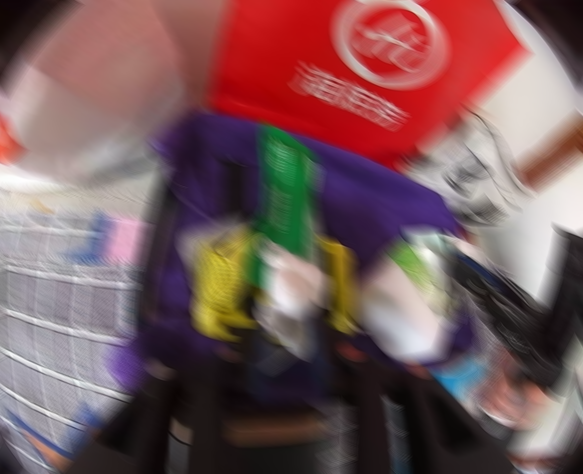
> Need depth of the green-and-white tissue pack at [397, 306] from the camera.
About 14.1 cm.
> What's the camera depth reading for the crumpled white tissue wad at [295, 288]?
Roughly 10.5 cm.
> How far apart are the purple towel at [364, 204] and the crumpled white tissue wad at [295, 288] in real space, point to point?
~16.0 cm
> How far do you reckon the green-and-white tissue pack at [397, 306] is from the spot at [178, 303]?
Close to 14.6 cm.
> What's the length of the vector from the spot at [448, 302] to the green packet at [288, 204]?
The distance is about 18.4 cm.
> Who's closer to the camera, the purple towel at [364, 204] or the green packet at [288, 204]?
The green packet sits closer.
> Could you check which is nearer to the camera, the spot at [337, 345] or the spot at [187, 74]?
The spot at [337, 345] is nearer the lens.
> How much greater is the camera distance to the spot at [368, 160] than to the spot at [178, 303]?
Approximately 8.2 cm.
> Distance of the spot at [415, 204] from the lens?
Looks like 24.9 cm.
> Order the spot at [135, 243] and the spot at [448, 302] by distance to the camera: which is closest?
The spot at [135, 243], I think.
